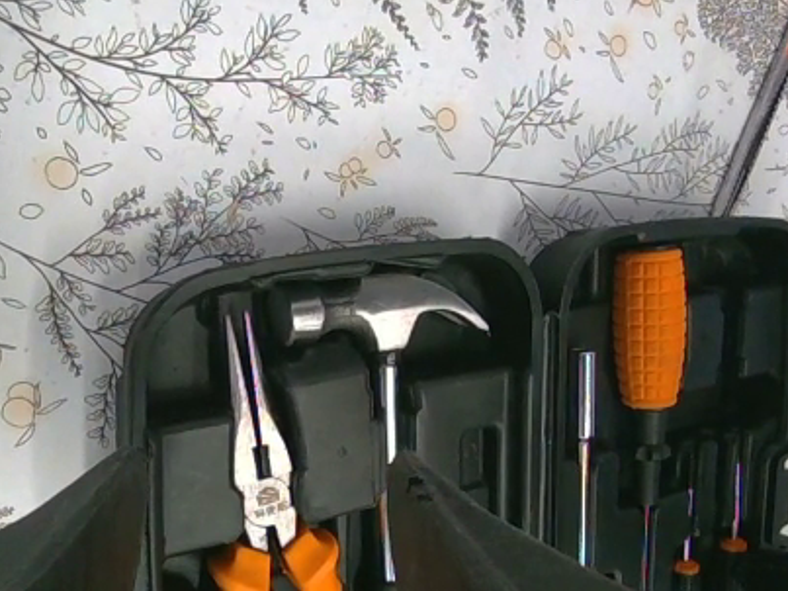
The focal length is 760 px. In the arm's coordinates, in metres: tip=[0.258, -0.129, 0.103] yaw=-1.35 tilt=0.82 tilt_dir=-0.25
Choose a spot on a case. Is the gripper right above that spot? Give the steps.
Case: pixel (487, 408)
Spot straight below the gripper: (146, 391)
Offset right in the picture ≈ 0.115 m
Offset up in the picture ≈ -0.013 m
Picture right, in the arm's axes = (cos(yaw), sin(yaw)) = (cos(-1.35), sin(-1.35)) = (0.219, -0.976)
Picture up, in the arm's axes = (-sin(yaw), cos(yaw)) = (0.976, 0.219)
Move = offset right × picture right + offset up × picture up = 0.115 × (0.219, -0.976) + (-0.013) × (0.976, 0.219) = (0.012, -0.115) m
Target = tip + move = (0.258, -0.129) + (0.012, -0.115) = (0.270, -0.244) m
Distance to move = √(0.012² + (-0.115)²) = 0.116 m
Lined up (within 0.02 m)? 0.116 ≥ 0.02, so no
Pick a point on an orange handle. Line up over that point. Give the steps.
Orange handle: pixel (650, 292)
Spot straight below the gripper: (146, 391)
Offset right in the picture ≈ 0.190 m
Offset up in the picture ≈ 0.025 m
Picture right, in the arm's axes = (cos(yaw), sin(yaw)) = (cos(-1.35), sin(-1.35)) = (0.219, -0.976)
Picture up, in the arm's axes = (-sin(yaw), cos(yaw)) = (0.976, 0.219)
Move = offset right × picture right + offset up × picture up = 0.190 × (0.219, -0.976) + 0.025 × (0.976, 0.219) = (0.066, -0.180) m
Target = tip + move = (0.258, -0.129) + (0.066, -0.180) = (0.324, -0.309) m
Distance to move = √(0.066² + (-0.180)²) = 0.192 m
Lined up before the move (within 0.02 m)? 0.192 ≥ 0.02, so no
